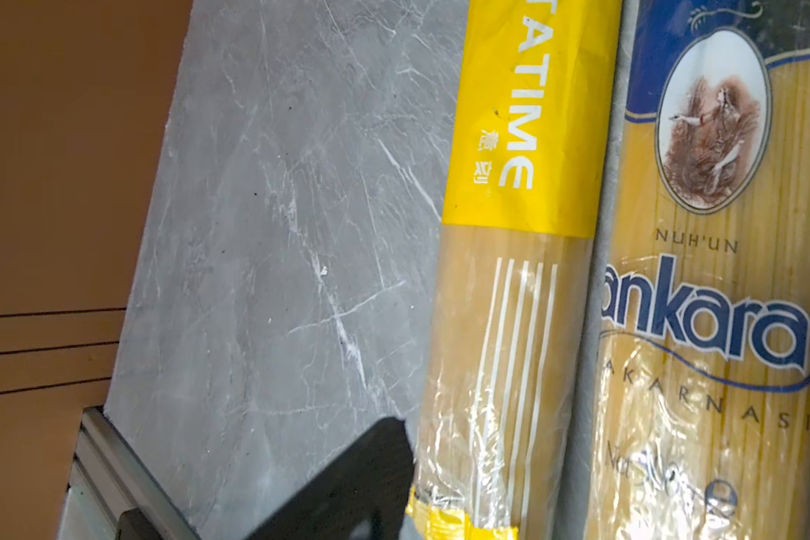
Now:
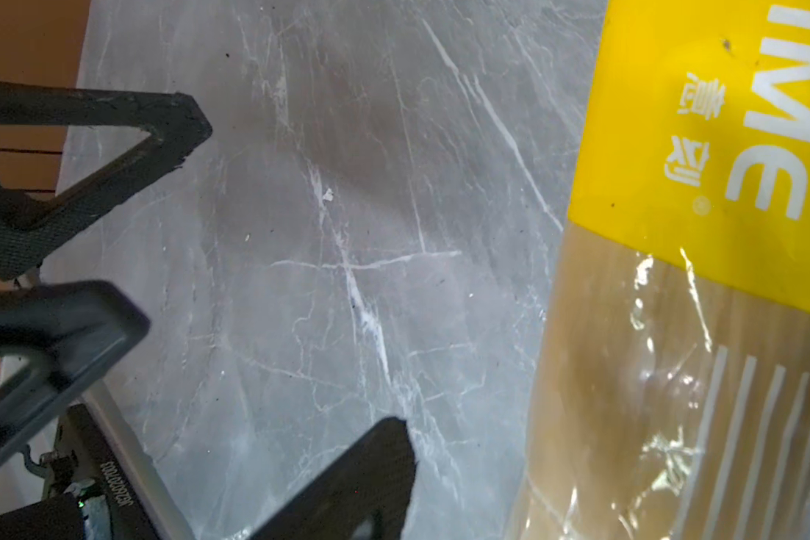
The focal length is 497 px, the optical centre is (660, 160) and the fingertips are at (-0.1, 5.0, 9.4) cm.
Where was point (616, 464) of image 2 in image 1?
[461, 339]
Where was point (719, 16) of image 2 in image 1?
[493, 99]
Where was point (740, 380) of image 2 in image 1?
[506, 272]
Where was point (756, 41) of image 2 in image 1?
[508, 108]
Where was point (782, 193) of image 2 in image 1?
[524, 178]
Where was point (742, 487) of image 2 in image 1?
[513, 327]
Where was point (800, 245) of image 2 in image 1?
[533, 200]
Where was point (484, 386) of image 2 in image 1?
[422, 365]
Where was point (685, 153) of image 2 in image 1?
[481, 169]
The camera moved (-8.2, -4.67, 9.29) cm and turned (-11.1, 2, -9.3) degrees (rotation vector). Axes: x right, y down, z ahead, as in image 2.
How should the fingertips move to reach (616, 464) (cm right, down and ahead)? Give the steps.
In image 1: (461, 339)
Lens distortion: small
With the camera's turn undone = (461, 339) rotated by (11.1, -2, 9.3) degrees = (432, 204)
Shift in y = 204 − 464 = -260 px
Pixels from centre = 204 − 160 = 44 px
Depth = (focal length × move down − pixels from centre × move ahead) ÷ shift = (497 × (-4.67) − 44 × 9.29) ÷ (-260) = (-2320.99 − 408.76) ÷ (-260) = -2729.75 ÷ (-260) = 10.5 cm
Right of the camera ≈ -0.9 cm
Down from the camera ≈ 6.0 cm
Offset = (right, down, depth) − fingertips = (-0.9, 6.0, 10.5) − (-0.1, 5.0, 9.4) = (-0.8, 1.0, 1.1) cm
Between the fingers? maybe
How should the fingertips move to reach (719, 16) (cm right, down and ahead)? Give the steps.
In image 1: (493, 99)
Lens distortion: small
With the camera's turn undone = (493, 99) rotated by (11.1, -2, 9.3) degrees = (486, -33)
Shift in x = 486 − 719 = -233 px
Pixels from centre = 486 − 660 = -174 px
Depth = (focal length × move right − pixels from centre × move ahead) ÷ shift = (497 × (-8.2) − (-174) × 9.29) ÷ (-233) = (-4075.4 − (-1616.46)) ÷ (-233) = -2458.94 ÷ (-233) = 10.6 cm
Right of the camera ≈ 1.3 cm
Down from the camera ≈ -2.9 cm
Offset = (right, down, depth) − fingertips = (1.3, -2.9, 10.6) − (-0.1, 5.0, 9.4) = (1.4, -7.9, 1.2) cm
Between the fingers? no
